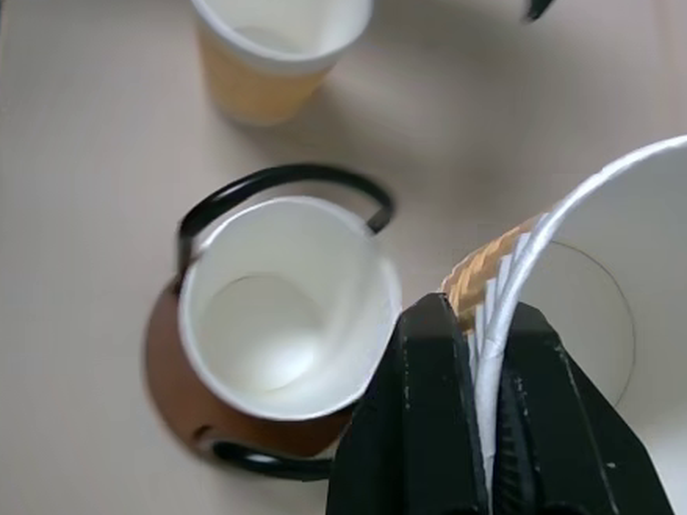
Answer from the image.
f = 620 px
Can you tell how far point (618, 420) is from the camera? 6.4 cm or so.
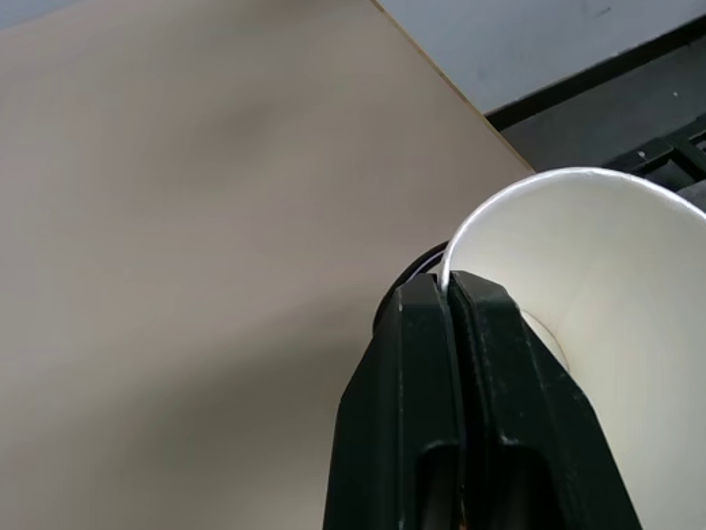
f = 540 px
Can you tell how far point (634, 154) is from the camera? 103.3 cm or so.
